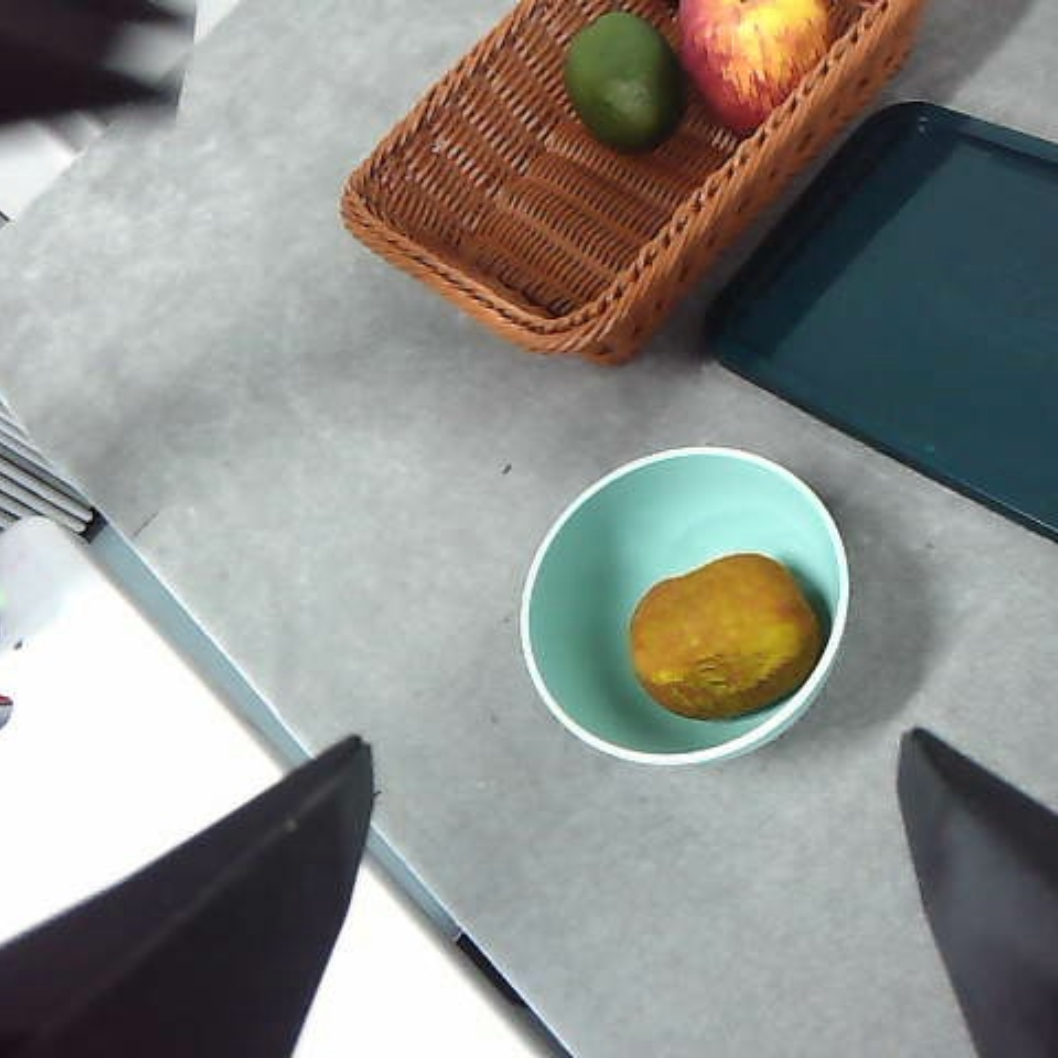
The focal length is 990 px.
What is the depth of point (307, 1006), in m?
0.105
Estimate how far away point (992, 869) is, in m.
0.096
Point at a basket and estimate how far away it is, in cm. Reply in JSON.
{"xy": [554, 221], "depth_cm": 51.9}
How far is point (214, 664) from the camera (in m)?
0.479
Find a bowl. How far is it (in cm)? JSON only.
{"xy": [576, 598], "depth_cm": 38.9}
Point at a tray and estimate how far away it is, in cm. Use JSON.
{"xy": [1037, 331], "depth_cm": 40.7}
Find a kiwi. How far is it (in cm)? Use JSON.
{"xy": [726, 635], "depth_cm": 34.9}
